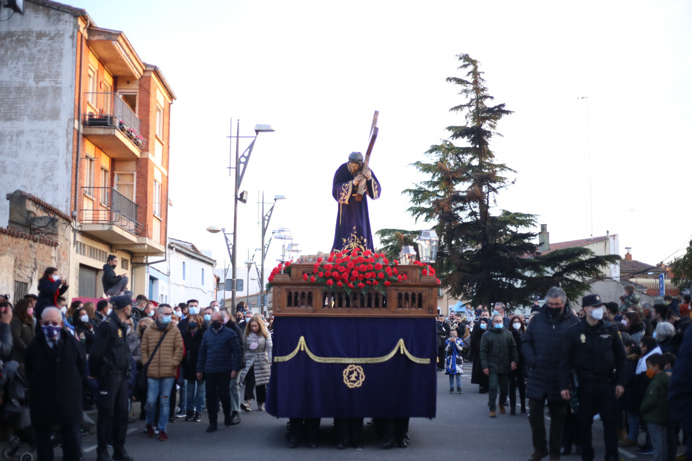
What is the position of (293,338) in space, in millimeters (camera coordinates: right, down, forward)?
(-699, 1449, 10398)

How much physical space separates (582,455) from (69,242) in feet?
61.8

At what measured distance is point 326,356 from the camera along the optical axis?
34.0 feet

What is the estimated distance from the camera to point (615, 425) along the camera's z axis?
8953 mm

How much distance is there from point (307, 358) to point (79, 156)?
1766cm

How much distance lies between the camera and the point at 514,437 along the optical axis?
1158 centimetres

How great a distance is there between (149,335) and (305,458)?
371 centimetres

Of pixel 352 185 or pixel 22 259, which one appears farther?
pixel 22 259

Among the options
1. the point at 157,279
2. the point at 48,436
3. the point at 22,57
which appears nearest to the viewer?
the point at 48,436

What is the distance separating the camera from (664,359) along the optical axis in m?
9.55

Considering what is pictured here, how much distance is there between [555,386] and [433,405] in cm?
185

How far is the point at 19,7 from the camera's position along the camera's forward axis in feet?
35.8

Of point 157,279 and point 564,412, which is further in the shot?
point 157,279

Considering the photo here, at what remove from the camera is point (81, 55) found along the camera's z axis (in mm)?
25234

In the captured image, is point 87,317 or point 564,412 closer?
point 564,412

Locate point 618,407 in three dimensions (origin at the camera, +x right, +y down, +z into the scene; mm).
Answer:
(3800, 2465, 10820)

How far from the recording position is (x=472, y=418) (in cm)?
1388

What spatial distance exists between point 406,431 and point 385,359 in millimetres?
1065

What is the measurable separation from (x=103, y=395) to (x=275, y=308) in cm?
241

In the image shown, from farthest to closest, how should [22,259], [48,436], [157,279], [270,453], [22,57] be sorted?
[157,279], [22,57], [22,259], [270,453], [48,436]

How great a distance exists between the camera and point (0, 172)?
25125 millimetres

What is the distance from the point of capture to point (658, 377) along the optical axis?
924 centimetres

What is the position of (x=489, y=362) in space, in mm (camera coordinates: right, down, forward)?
(2726, 2508, 14703)
